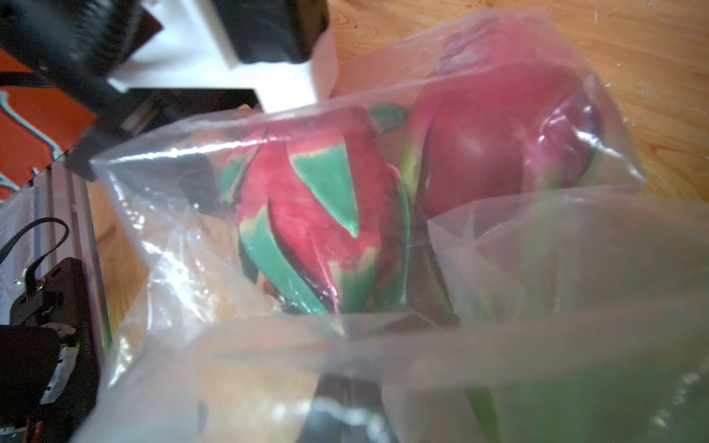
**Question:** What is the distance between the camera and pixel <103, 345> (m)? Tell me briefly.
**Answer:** Relative to the camera, pixel <103, 345> sits at a depth of 0.21 meters.

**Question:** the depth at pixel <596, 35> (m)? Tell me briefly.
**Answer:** The distance between the lens and pixel <596, 35> is 0.21 meters.

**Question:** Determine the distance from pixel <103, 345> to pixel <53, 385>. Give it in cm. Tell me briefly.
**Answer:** The real-world distance between pixel <103, 345> and pixel <53, 385> is approximately 3 centimeters.

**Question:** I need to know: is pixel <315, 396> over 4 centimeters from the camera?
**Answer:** Yes.

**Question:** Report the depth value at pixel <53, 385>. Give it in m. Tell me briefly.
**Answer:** Pixel <53, 385> appears at a camera distance of 0.19 meters.

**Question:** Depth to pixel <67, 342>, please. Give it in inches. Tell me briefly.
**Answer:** Pixel <67, 342> has a depth from the camera of 8 inches.

